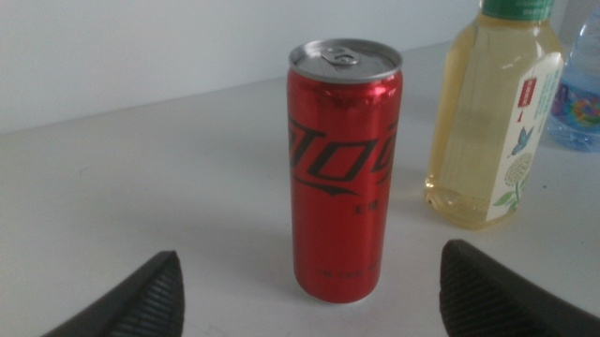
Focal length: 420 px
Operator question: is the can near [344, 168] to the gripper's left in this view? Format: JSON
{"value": false}
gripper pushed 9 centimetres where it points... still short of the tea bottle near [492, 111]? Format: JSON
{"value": true}
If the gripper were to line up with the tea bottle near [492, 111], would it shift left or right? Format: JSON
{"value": "right"}
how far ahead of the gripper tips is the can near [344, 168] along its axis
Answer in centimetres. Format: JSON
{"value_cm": 8.8}
